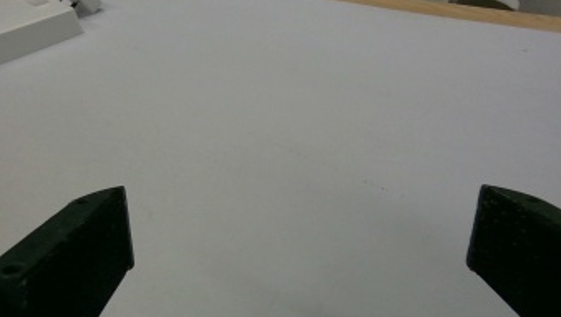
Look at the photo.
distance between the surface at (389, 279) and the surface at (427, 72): 179 millimeters
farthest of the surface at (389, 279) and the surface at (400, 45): the surface at (400, 45)
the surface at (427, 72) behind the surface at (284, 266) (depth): 116 millimeters
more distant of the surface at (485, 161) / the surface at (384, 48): the surface at (384, 48)
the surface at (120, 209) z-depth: 86 millimeters
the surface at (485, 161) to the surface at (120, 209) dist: 191 millimeters
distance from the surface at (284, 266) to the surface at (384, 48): 218 millimeters
